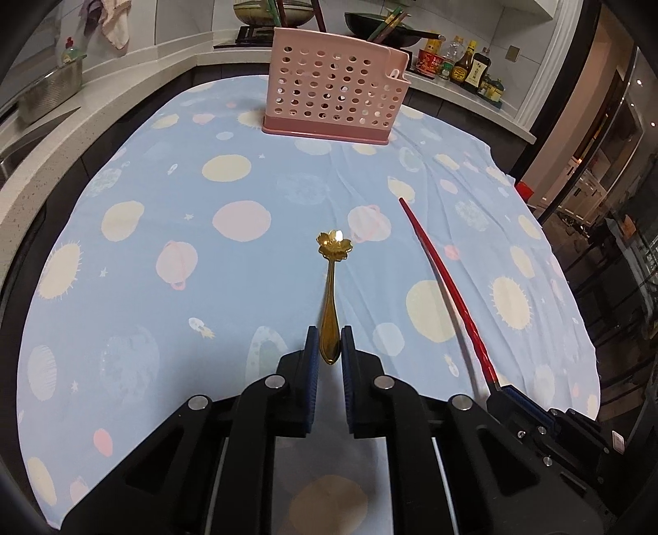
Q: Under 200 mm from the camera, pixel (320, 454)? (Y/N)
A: Y.
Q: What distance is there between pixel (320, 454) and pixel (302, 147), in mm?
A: Approximately 302 mm.
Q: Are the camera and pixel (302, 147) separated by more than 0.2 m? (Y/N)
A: Y.
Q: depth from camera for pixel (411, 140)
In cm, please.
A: Approximately 37 cm.
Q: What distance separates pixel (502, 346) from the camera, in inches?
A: Approximately 7 in.
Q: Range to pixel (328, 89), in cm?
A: Approximately 25 cm.
